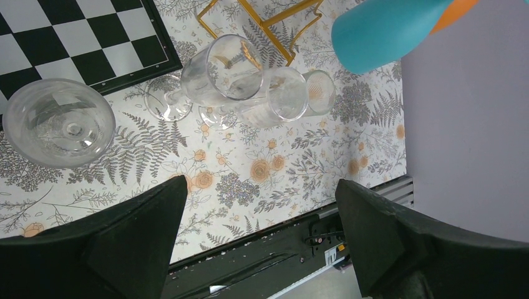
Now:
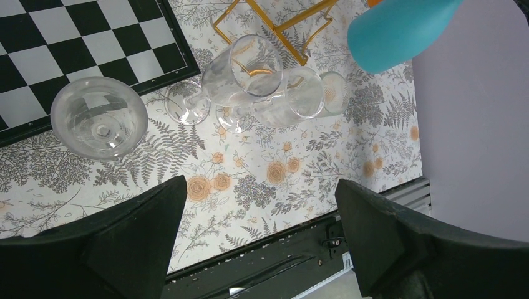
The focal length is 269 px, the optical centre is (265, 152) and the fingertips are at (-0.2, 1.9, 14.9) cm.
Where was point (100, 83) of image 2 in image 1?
[61, 84]
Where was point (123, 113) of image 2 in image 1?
[95, 111]
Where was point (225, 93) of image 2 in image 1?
[205, 94]
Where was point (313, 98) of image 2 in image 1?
[297, 98]
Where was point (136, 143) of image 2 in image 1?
[112, 141]
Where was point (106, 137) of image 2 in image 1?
[77, 136]
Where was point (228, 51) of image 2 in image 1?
[207, 51]
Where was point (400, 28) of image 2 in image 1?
[385, 30]
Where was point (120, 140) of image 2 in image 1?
[94, 137]
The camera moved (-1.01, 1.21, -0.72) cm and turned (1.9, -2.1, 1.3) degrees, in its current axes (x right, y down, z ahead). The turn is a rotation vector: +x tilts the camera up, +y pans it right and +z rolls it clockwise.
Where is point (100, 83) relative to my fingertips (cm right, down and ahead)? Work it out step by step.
Same point in image 1: (61, 84)
Lens distortion: small
Corrected for the turn = (61, 84) rotated by (-1.9, 2.1, -1.3) degrees = (76, 99)
Shift in x = 76 - 100 = -24 px
Pixels from centre = 76 - 265 = -189 px
Depth = (focal length × move right - pixels from centre × move ahead) / shift = (269 × (-1.01) - (-189) × (-0.72)) / (-24) = (-271.69 - 136.08) / (-24) = -407.77 / (-24) = 17.0 cm
Right of the camera ≈ -10.6 cm
Down from the camera ≈ -4.4 cm
Offset = (right, down, depth) - fingertips = (-10.6, -4.4, 17.0) - (-0.2, 1.9, 14.9) = (-10.4, -6.3, 2.1) cm
Between the fingers? no
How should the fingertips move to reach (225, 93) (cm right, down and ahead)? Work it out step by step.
Same point in image 1: (205, 94)
Lens distortion: small
Corrected for the turn = (205, 94) rotated by (-1.9, 2.1, -1.3) degrees = (214, 105)
Shift in y = 105 - 93 = 12 px
Pixels from centre = 105 - 152 = -47 px
Depth = (focal length × move down - pixels from centre × move ahead) / shift = (269 × 1.21 - (-47) × (-0.72)) / 12 = (325.49 - 33.84) / 12 = 291.65 / 12 = 24.3 cm
Right of the camera = (x - centre x) × depth / focal length = (225 - 265) × 24.3 / 269 = -3.6 cm
Down from the camera = (y - centre y) × depth / focal length = (93 - 152) × 24.3 / 269 = -5.3 cm
Offset = (right, down, depth) - fingertips = (-3.6, -5.3, 24.3) - (-0.2, 1.9, 14.9) = (-3.4, -7.2, 9.4) cm
Between the fingers? no
